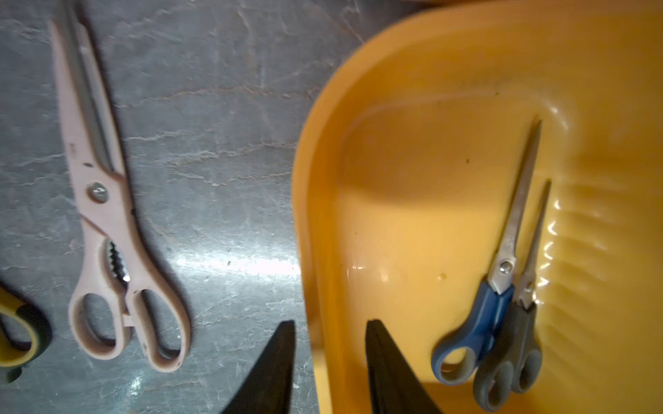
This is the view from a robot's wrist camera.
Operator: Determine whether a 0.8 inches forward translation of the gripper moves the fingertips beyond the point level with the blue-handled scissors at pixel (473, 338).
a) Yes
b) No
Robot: b) No
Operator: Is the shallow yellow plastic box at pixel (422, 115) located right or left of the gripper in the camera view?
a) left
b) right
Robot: b) right
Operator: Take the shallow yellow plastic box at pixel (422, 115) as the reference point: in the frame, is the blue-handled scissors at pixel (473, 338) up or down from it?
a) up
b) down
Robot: b) down
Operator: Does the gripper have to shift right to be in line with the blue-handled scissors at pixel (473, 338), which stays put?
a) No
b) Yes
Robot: b) Yes
